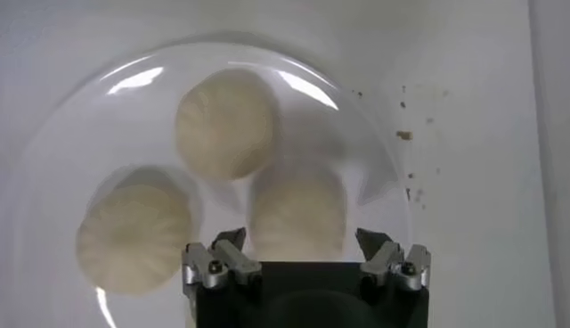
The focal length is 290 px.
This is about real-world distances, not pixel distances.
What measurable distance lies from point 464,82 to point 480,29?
5.8 cm

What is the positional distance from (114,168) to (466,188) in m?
0.318

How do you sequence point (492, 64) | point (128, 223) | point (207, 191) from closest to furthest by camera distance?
point (128, 223)
point (207, 191)
point (492, 64)

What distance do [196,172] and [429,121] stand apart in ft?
0.730

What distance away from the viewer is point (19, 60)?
23.5 cm

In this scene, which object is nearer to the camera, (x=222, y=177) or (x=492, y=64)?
(x=222, y=177)

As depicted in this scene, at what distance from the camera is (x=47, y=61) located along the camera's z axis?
9.36 inches

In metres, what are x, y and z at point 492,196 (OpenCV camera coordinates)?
(0.202, 0.031, 0.286)

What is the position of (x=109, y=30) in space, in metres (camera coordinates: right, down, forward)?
(-0.152, -0.114, 0.245)

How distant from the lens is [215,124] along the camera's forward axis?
240 millimetres

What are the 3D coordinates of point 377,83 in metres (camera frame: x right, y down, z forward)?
(0.084, -0.078, 0.276)

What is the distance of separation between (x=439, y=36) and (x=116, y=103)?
0.301 m

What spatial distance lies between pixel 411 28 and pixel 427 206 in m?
0.173

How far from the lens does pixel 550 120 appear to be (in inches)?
11.71

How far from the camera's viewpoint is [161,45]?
25.0cm

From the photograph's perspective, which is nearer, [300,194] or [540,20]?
[300,194]

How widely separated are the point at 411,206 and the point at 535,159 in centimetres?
14.3

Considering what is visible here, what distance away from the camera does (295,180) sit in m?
0.251

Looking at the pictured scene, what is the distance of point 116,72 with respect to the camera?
22.4cm

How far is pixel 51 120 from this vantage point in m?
0.214

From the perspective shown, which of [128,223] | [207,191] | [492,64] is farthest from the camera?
[492,64]

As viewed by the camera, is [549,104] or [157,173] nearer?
[157,173]

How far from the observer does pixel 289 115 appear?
25.2cm
